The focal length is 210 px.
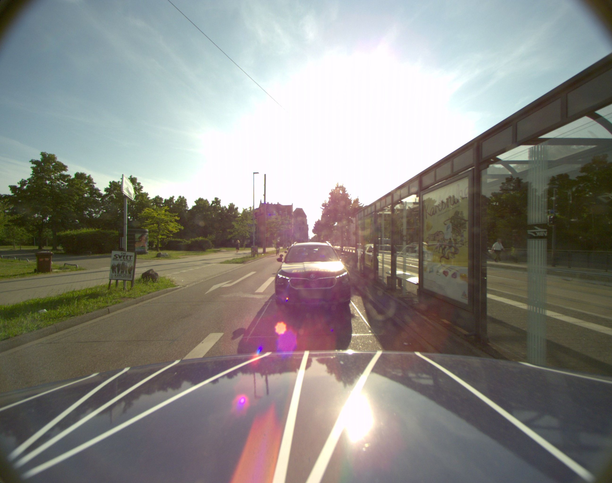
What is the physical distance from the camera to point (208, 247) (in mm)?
34704

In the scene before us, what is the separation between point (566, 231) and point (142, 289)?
34819 millimetres

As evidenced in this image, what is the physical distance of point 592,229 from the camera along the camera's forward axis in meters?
18.6

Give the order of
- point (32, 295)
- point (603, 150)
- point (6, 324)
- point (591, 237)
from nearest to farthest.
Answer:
point (603, 150)
point (6, 324)
point (32, 295)
point (591, 237)

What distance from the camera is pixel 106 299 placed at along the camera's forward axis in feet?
19.4

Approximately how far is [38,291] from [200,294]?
4.85 m

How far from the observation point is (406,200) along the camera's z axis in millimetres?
4506

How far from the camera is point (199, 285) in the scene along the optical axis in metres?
8.72

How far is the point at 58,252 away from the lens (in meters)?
25.8

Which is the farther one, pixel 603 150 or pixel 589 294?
pixel 589 294

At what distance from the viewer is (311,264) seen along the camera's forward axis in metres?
6.42

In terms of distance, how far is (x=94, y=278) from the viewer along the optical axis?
911 cm

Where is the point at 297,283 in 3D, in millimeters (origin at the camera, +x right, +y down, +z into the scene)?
(-209, 836, 4516)

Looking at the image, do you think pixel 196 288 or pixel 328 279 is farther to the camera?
pixel 196 288

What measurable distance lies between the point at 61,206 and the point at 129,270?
129 ft

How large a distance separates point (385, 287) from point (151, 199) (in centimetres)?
5536

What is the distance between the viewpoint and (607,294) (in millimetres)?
7305

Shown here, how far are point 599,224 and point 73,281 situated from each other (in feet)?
118

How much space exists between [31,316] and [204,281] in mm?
5250

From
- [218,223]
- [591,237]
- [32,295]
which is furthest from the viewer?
[218,223]

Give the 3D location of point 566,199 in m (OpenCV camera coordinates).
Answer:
(21.84, -3.76, 18.11)

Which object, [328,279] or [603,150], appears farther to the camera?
[328,279]

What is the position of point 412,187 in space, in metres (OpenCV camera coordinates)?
(2.07, -1.12, 4.24)
